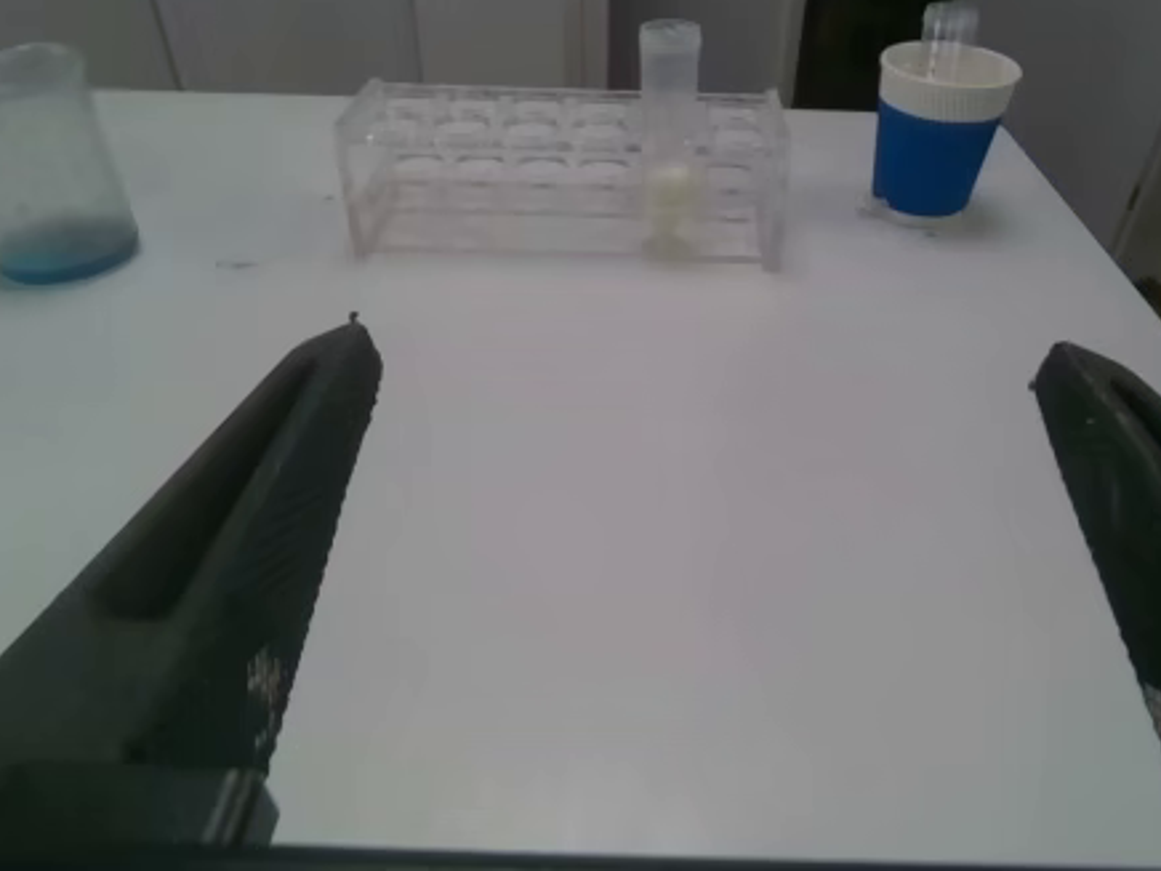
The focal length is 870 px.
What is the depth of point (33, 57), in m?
0.44
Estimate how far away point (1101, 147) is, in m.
1.53
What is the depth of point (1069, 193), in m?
1.60
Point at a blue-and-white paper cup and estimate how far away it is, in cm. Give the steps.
Position in the image: (941, 110)
Endpoints: (938, 219), (949, 76)
Apparent span = sqrt((949 - 938)^2 + (219 - 76)^2) = 143 px
Actual span: about 8.6 cm
Depth = focal length * actual span / apparent span = 870 * 8.6 / 143 = 52.3 cm
